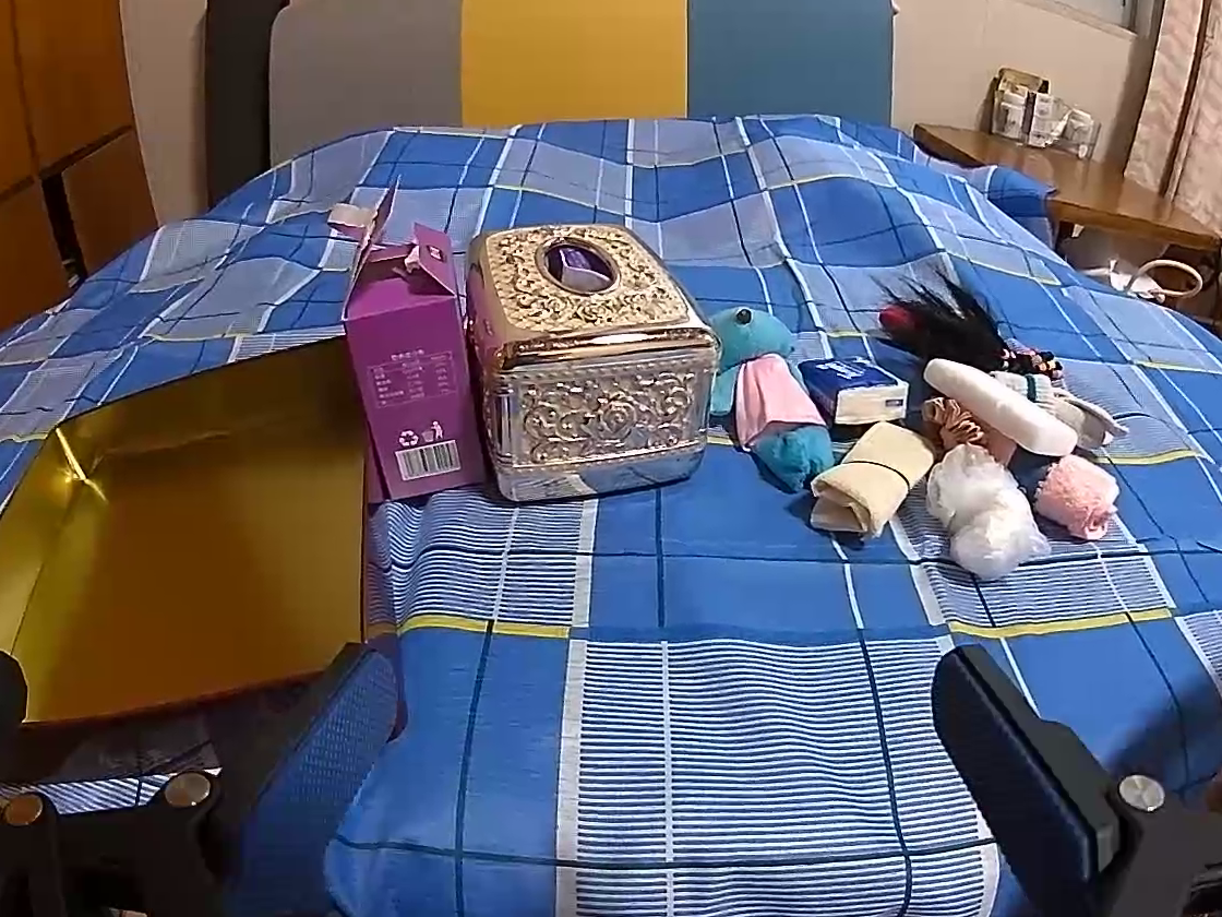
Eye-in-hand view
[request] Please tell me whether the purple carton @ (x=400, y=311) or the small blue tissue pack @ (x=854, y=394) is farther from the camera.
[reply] The small blue tissue pack is further away.
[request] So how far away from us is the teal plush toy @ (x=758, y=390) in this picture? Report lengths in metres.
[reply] Looks like 0.417 metres.
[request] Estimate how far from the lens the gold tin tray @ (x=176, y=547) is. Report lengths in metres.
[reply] The camera is 0.329 metres from the gold tin tray @ (x=176, y=547).
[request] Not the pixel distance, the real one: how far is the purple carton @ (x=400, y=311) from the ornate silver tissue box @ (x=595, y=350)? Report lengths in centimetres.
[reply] Roughly 9.8 centimetres in a straight line.
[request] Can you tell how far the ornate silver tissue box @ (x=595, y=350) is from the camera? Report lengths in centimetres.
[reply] 32.1 centimetres or so.
